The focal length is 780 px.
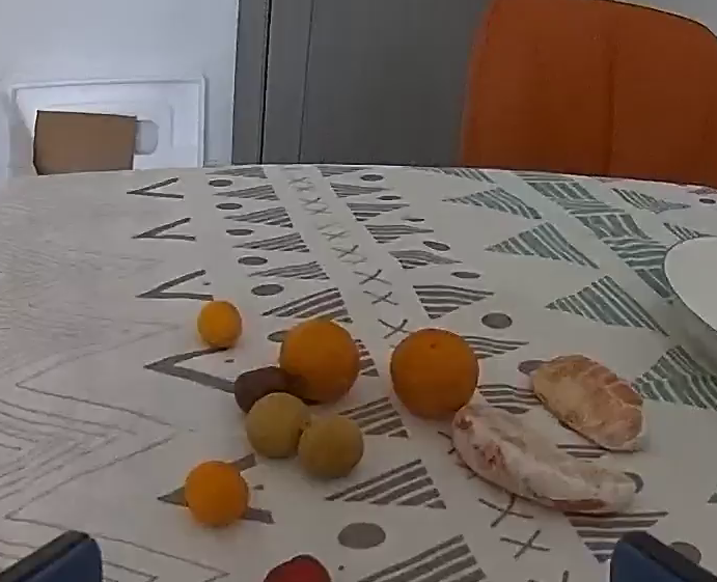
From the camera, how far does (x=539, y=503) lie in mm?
314

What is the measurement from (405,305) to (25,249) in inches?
10.05

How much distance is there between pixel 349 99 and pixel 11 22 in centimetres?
83.7

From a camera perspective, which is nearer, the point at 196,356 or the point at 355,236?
the point at 196,356

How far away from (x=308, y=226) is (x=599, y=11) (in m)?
0.660

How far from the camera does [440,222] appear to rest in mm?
568

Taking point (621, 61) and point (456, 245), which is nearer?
point (456, 245)

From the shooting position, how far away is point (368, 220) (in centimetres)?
55.8

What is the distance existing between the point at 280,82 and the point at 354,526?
5.361ft

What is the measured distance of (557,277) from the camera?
50.6cm

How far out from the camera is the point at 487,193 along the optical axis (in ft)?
2.092

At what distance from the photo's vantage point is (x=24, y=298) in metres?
0.425

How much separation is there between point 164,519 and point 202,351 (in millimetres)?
117

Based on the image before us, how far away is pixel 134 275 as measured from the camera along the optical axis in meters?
0.460

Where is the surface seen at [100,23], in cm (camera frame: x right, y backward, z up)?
(-59.6, -165.2, 63.0)

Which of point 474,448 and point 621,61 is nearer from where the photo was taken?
point 474,448

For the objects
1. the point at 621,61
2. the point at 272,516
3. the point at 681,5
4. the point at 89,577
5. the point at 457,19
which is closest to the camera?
the point at 89,577

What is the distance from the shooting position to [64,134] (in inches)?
66.78

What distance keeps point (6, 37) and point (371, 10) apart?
868 millimetres

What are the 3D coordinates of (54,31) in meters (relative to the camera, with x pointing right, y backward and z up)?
(-0.703, -1.633, 0.615)

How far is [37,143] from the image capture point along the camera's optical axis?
5.528 feet

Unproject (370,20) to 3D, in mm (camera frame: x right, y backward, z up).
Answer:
(29, -1782, 653)

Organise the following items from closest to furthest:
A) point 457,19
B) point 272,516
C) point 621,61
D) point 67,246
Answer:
point 272,516
point 67,246
point 621,61
point 457,19
